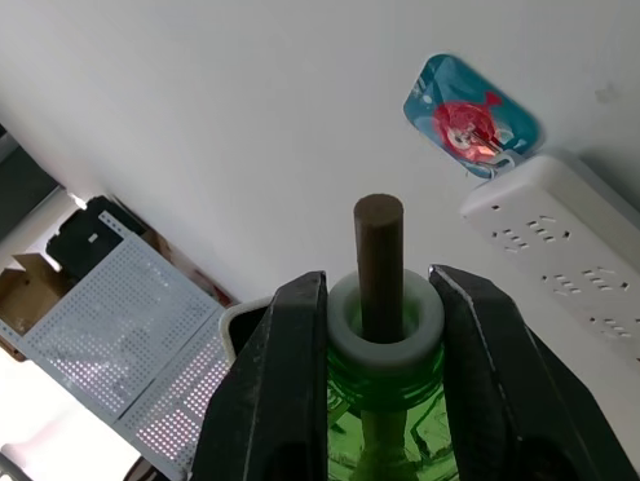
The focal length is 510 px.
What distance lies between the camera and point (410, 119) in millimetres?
294

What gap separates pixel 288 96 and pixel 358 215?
0.329 metres

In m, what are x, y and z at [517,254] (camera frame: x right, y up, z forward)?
(0.111, -0.007, 0.280)

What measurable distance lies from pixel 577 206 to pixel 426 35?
10.8 cm

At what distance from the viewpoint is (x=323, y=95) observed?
34.7 centimetres

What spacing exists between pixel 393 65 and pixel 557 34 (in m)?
0.094

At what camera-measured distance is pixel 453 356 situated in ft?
0.270

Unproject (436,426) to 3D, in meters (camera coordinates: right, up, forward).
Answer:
(0.021, -0.033, 0.089)

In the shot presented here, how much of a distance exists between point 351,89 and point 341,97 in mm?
15

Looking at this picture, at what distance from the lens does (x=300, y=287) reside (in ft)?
0.300

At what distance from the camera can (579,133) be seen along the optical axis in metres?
0.229

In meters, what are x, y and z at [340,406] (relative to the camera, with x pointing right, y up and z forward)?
(0.004, -0.029, 0.089)

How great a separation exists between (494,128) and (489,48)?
0.153 ft

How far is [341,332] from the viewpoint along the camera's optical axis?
8.5 centimetres

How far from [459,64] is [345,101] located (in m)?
0.107

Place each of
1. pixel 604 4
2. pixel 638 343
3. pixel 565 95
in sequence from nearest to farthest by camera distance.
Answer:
pixel 604 4 → pixel 565 95 → pixel 638 343

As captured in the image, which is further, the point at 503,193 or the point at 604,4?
the point at 503,193

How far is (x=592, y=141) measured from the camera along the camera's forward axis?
8.98 inches

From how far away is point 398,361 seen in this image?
81 mm

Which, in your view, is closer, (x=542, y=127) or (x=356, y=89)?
(x=542, y=127)

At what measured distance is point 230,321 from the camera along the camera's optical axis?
0.201m

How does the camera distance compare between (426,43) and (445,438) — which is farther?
(426,43)

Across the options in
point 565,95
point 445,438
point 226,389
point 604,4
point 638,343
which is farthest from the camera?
point 638,343
